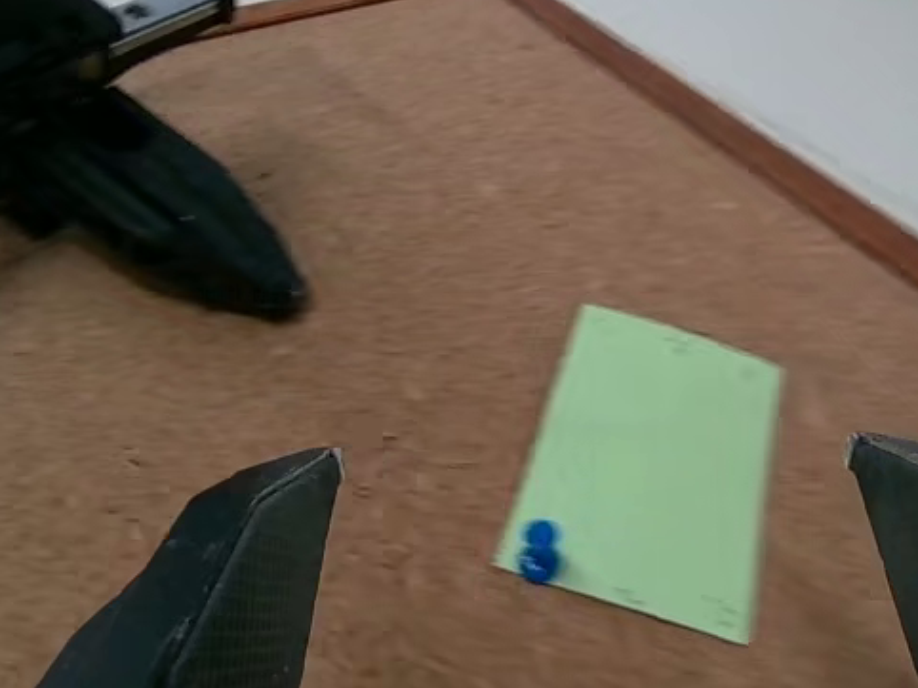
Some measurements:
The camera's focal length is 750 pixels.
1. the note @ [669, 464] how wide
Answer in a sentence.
To grasp the note @ [669, 464], the gripper must open about 5.1cm.
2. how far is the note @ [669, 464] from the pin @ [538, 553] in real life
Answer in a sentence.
The direct distance between the pin @ [538, 553] and the note @ [669, 464] works out to 3.9cm.
